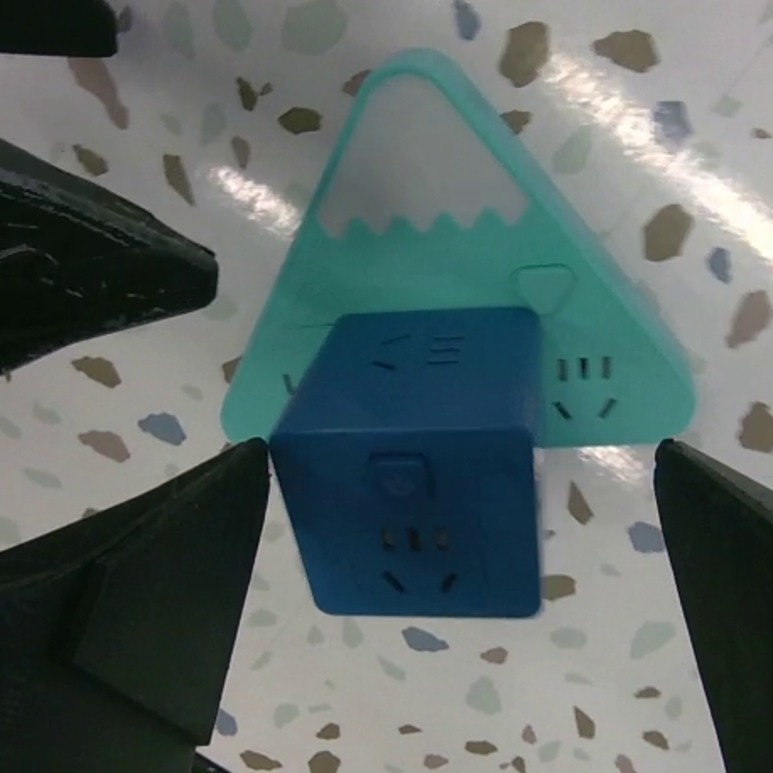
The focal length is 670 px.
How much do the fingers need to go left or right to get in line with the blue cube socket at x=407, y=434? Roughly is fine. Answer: Something like 1 centimeter to the left.
